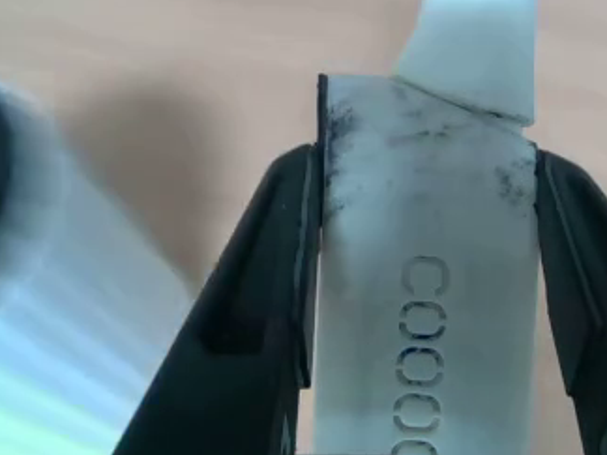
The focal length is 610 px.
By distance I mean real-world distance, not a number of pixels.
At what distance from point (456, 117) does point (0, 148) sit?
8.20 inches

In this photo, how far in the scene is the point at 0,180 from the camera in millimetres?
253

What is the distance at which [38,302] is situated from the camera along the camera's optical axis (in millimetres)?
243

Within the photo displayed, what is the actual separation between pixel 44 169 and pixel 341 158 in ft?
0.571

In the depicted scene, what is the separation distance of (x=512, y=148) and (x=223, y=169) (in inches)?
15.65

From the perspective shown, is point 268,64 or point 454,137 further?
point 268,64

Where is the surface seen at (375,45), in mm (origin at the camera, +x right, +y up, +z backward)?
(67, 168, -551)

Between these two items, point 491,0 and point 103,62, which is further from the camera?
point 103,62

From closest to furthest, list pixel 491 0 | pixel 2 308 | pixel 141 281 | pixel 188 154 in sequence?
pixel 491 0, pixel 2 308, pixel 141 281, pixel 188 154

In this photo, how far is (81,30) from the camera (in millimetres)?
615

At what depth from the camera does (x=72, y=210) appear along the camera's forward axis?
0.259 metres

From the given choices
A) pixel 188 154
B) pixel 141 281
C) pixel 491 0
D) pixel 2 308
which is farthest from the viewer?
pixel 188 154

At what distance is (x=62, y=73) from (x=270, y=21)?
0.646 feet

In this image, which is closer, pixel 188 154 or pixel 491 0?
pixel 491 0

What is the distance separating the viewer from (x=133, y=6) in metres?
0.625

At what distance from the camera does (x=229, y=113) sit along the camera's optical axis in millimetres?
533

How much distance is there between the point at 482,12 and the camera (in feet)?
0.386

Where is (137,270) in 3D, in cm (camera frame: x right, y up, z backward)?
(-7.8, -2.0, -30.8)

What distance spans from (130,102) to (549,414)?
1.385 ft

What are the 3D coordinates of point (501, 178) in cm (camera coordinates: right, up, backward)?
(3.9, 1.0, -11.8)

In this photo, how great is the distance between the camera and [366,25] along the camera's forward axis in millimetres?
566

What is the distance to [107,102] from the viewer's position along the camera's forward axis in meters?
0.559

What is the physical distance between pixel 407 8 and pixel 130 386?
16.67 inches
